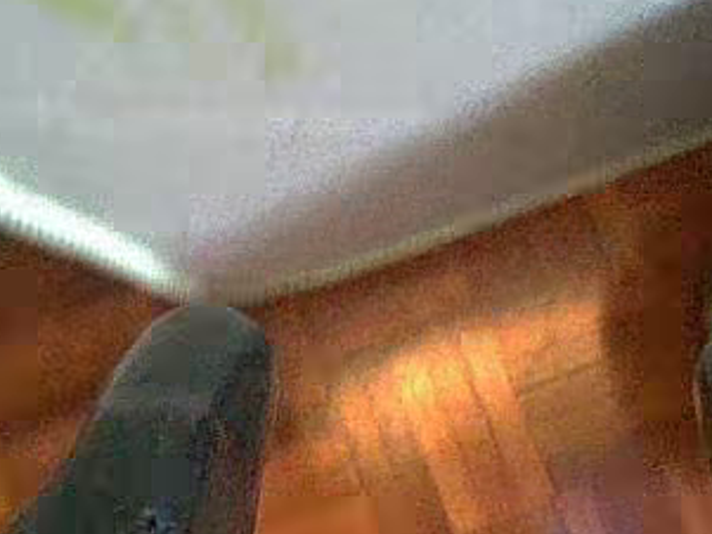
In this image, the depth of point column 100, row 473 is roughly 68 mm.
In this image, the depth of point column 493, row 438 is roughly 653 mm.
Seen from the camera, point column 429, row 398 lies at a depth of 671 mm.
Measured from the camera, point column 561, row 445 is 642 mm away.
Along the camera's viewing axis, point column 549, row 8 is 333 mm out.
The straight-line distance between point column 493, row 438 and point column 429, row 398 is 53 mm.
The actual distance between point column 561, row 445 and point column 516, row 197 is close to 204 mm.
